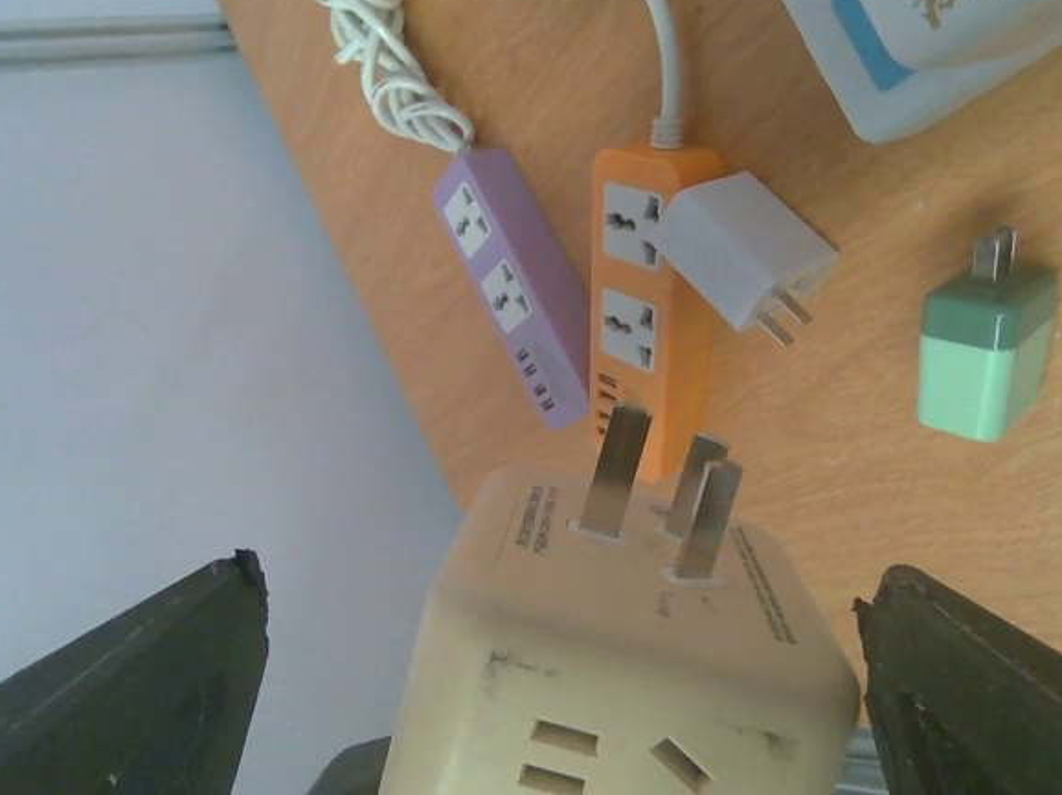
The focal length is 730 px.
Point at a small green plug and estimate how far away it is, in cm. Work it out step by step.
Position in the image: (989, 318)
Edge pixels: (963, 435), (1007, 229)
Span in the image = √((1007 - 963)² + (435 - 229)²) = 211 px
True span ≈ 6.3 cm
Distance from the camera = focal length × true span / span in the image = 730 × 6.3 / 211 = 21.8 cm
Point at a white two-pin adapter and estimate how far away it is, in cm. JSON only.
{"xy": [609, 652], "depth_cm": 8.2}
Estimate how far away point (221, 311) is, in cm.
62.4
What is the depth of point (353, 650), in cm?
58.1
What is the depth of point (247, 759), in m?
0.520
